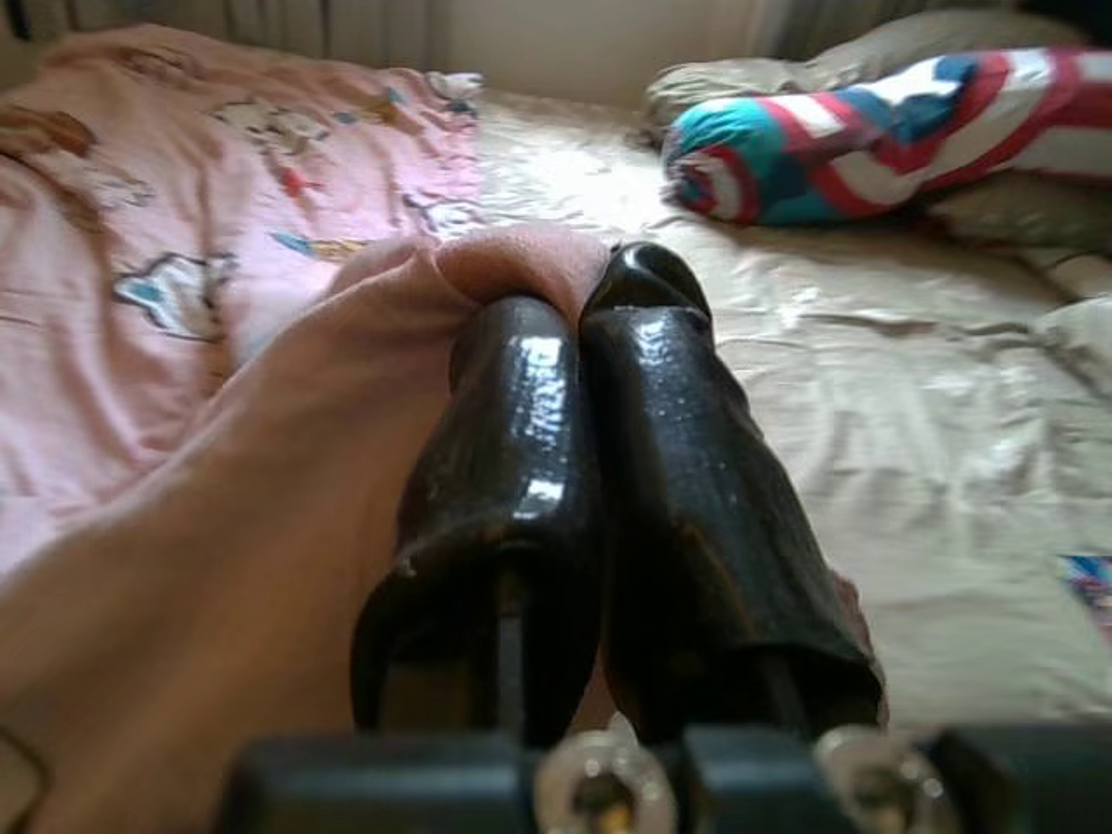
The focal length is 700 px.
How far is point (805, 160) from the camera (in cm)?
108.3
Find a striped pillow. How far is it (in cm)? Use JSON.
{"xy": [869, 131], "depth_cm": 110.5}
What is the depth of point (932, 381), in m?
0.870
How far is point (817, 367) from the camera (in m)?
0.852
